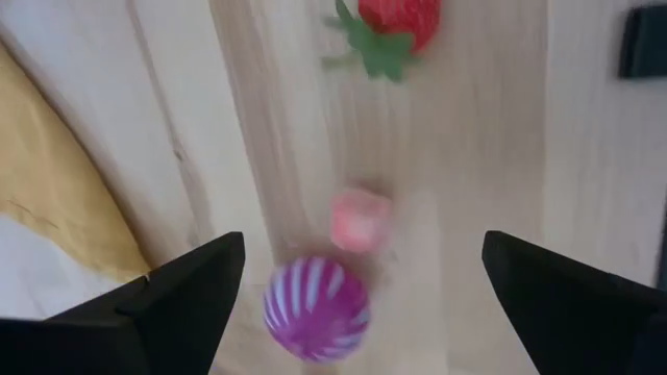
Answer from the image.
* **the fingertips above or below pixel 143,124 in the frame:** Below.
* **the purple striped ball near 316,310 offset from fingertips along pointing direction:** 1.2 in.
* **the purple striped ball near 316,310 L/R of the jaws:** Left.
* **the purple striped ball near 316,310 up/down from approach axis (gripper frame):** 2.0 in down.
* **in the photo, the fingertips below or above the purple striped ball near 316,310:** Above.
